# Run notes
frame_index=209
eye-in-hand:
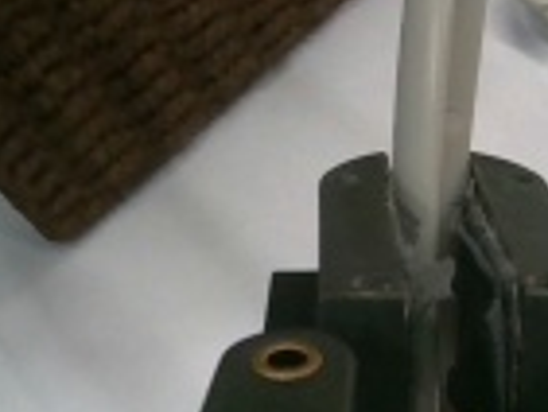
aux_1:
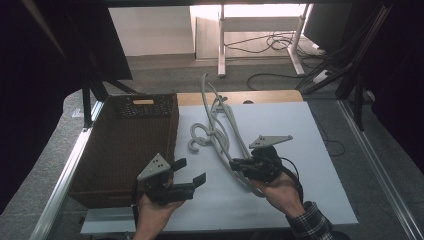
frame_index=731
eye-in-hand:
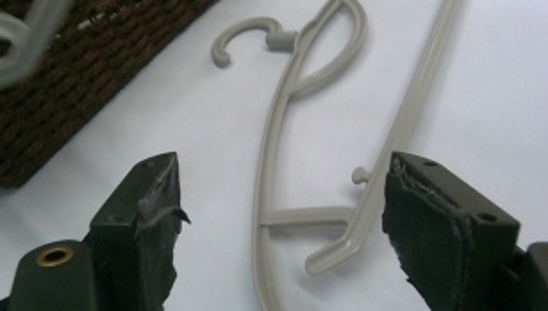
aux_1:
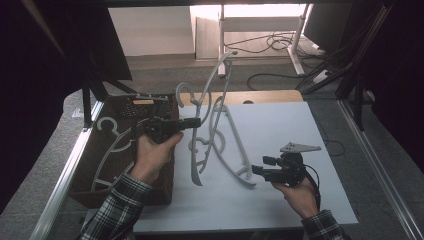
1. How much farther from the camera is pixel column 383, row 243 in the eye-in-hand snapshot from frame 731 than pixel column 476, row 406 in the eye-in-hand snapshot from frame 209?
11.9 cm.
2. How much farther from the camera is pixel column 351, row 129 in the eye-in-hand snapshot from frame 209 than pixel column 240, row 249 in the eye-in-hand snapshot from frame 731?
10.0 cm.
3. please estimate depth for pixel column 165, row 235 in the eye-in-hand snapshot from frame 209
32.3 cm.
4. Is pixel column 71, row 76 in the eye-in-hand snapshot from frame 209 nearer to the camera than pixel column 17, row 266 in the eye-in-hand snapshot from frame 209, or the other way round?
Pixel column 71, row 76 in the eye-in-hand snapshot from frame 209.
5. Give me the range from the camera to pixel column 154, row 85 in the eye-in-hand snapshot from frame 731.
34.2 cm.
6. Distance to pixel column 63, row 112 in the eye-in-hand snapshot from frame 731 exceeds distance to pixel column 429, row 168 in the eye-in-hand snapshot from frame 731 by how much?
21.7 cm.
